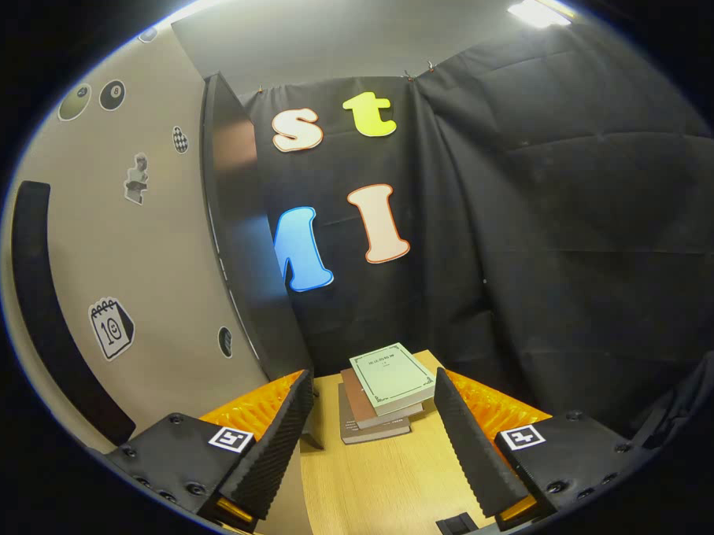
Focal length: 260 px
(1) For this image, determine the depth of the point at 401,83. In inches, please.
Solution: 29.7in.
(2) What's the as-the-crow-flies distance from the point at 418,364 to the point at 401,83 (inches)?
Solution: 45.1in.
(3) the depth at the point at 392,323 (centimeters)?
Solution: 80.0cm.
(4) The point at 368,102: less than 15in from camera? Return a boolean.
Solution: False
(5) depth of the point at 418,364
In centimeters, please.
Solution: 52.0cm.
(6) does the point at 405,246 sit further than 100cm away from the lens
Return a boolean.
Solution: False
